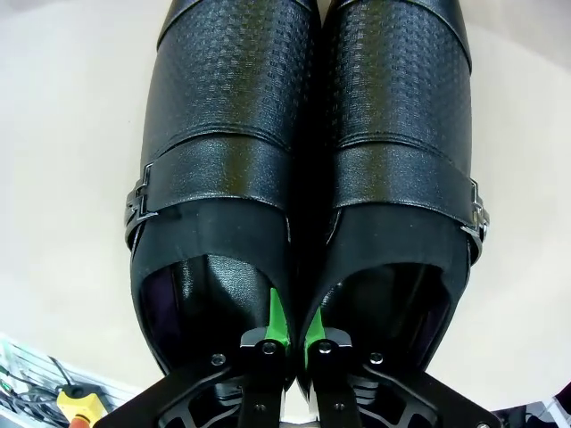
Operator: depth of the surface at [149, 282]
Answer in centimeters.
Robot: The depth is 10.6 centimeters.
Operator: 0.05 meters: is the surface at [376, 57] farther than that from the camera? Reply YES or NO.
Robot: YES
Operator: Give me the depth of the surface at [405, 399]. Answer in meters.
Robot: Its depth is about 0.079 meters.
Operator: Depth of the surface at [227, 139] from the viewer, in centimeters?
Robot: That's 10.4 centimeters.
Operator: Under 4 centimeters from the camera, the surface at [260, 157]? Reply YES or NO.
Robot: NO
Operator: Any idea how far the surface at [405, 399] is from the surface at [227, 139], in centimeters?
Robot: It comes to 9.8 centimeters.
